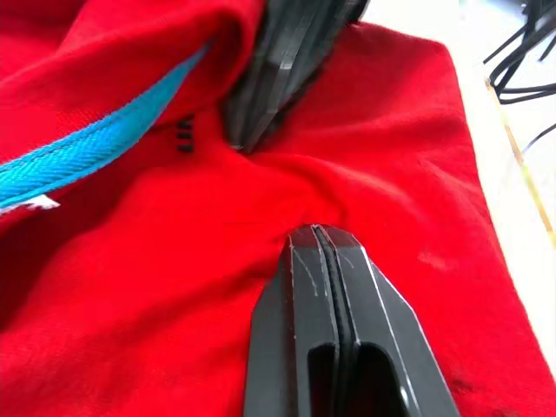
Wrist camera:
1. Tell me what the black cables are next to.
The red fabric
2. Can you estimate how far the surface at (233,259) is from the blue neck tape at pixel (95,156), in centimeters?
roughly 4.1 centimeters
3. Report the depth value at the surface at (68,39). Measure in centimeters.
roughly 8.2 centimeters
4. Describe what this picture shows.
Black gripper fingers are at a piece of red fabric with a blue strip on it, and some black cables lie on a pale surface in the corner.
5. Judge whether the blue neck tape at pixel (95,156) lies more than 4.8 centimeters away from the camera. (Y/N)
Y
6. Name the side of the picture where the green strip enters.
The strip is blue, and it enters from the left.
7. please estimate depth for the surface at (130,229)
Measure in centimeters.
roughly 8.9 centimeters
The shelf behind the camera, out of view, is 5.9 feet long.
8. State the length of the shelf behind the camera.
5.9 feet
